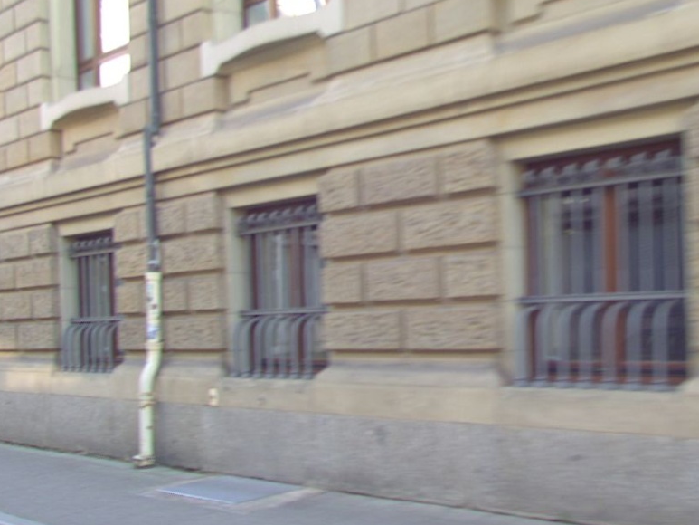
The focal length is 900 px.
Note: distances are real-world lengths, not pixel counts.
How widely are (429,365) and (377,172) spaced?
1595 mm

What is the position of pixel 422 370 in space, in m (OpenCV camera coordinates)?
(0.58, 0.83, 7.05)

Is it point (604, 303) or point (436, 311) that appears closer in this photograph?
point (604, 303)

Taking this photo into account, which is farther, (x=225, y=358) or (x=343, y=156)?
(x=225, y=358)

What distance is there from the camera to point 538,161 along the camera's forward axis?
6.69m

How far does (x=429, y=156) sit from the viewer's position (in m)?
7.03

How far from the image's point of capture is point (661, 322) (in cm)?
591

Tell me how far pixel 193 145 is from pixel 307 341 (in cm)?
225

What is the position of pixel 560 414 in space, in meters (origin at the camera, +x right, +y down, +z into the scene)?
(1.43, 1.00, 5.97)

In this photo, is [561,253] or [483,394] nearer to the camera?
[483,394]

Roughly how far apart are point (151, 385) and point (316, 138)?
330 centimetres

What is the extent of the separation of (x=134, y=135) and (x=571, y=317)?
20.1ft

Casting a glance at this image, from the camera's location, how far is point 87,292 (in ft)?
37.9

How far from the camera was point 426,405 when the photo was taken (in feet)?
22.7

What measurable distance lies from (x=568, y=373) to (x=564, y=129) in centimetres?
170

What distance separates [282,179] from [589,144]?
3293mm

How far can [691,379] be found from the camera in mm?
5706

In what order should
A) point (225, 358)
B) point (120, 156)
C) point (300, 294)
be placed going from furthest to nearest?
1. point (120, 156)
2. point (225, 358)
3. point (300, 294)

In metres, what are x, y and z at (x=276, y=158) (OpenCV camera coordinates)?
(-0.64, -0.90, 8.48)

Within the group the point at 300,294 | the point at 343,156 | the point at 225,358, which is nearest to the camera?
the point at 343,156

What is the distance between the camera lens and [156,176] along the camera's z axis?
9851mm

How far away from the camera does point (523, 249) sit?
262 inches

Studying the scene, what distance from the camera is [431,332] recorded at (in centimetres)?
701
